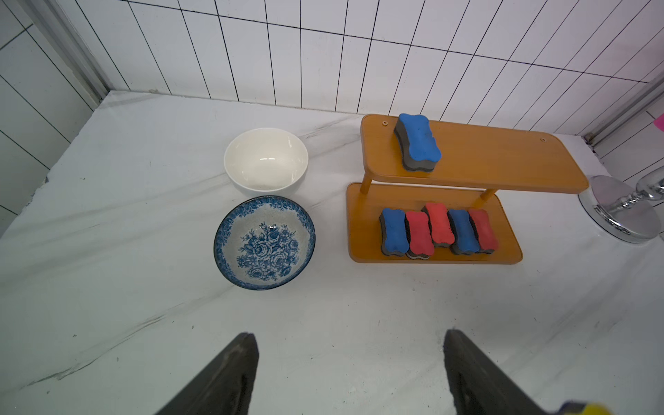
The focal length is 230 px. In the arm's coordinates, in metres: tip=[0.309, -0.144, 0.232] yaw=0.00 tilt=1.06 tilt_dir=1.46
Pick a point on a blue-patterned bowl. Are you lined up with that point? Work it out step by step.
Blue-patterned bowl: pixel (265, 242)
Spot straight below the gripper: (309, 361)
Gap right in the picture ≈ -0.073 m
Gap up in the picture ≈ 0.134 m
Picture right, in the arm's axes = (cos(yaw), sin(yaw)) = (cos(0.00), sin(0.00)) = (1.000, 0.000)
Picture up, in the arm's axes = (-sin(yaw), cos(yaw)) = (0.000, 1.000)
Move = gap right · picture right + gap up · picture up = -0.073 · (1.000, 0.000) + 0.134 · (0.000, 1.000) = (-0.073, 0.134) m
Goal = tip + move = (0.309, -0.144) + (-0.073, 0.134) = (0.236, -0.010) m
Length of the move = √((-0.073)² + 0.134²) = 0.153 m
Lined up (within 0.02 m)? 0.153 ≥ 0.02, so no
